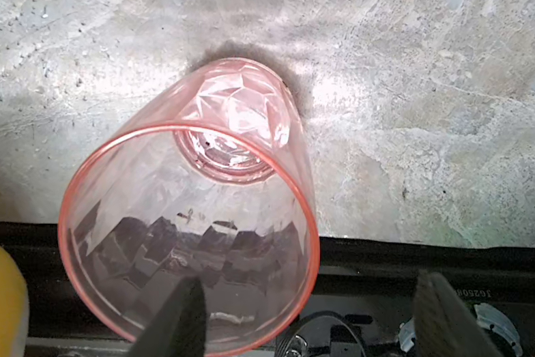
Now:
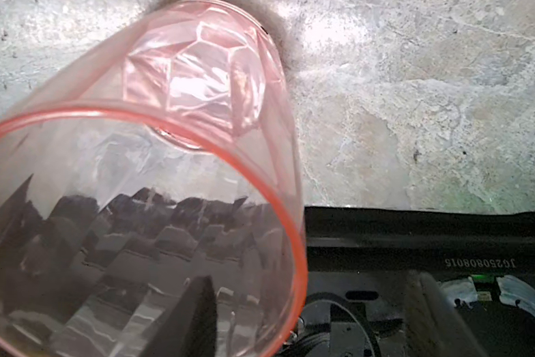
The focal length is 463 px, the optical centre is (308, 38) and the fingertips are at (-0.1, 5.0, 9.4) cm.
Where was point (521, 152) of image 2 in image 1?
[491, 192]
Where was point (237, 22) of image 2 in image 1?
[266, 76]
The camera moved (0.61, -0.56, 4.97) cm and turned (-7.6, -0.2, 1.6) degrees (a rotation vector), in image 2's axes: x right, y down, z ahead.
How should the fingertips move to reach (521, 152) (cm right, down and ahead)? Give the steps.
Same point in image 1: (491, 192)
Lens distortion: small
Corrected for the turn = (491, 192) rotated by (7.6, 0.2, -1.6) degrees = (490, 122)
Disparity in x = 490 − 521 = -31 px
Pixels from centre = 490 − 308 = 182 px
Depth = (focal length × move right − pixels from centre × move ahead) / disparity = (463 × 0.61 − 182 × 4.97) / (-31) = (282.43 − 904.54) / (-31) = -622.11 / (-31) = 20.1 cm
Right of the camera ≈ 9.2 cm
Down from the camera ≈ 4.6 cm
Offset = (right, down, depth) − fingertips = (9.2, 4.6, 20.1) − (-0.1, 5.0, 9.4) = (9.3, -0.4, 10.7) cm
Between the fingers? no
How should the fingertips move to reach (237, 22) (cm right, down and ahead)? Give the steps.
Same point in image 1: (266, 76)
Lens distortion: small
Corrected for the turn = (266, 76) rotated by (7.6, 0.2, -1.6) degrees = (268, 16)
Disparity in x = 268 − 237 = 31 px
Pixels from centre = 268 − 308 = -40 px
Depth = (focal length × move right − pixels from centre × move ahead) / disparity = (463 × 0.61 − (-40) × 4.97) / 31 = (282.43 − (-198.8)) / 31 = 481.23 / 31 = 15.5 cm
Right of the camera = (x − centre x) × depth / focal length = (237 − 308) × 15.5 / 463 = -2.4 cm
Down from the camera = (y − centre y) × depth / focal length = (22 − 38) × 15.5 / 463 = -0.5 cm
Offset = (right, down, depth) − fingertips = (-2.4, -0.5, 15.5) − (-0.1, 5.0, 9.4) = (-2.3, -5.5, 6.1) cm
Between the fingers? no
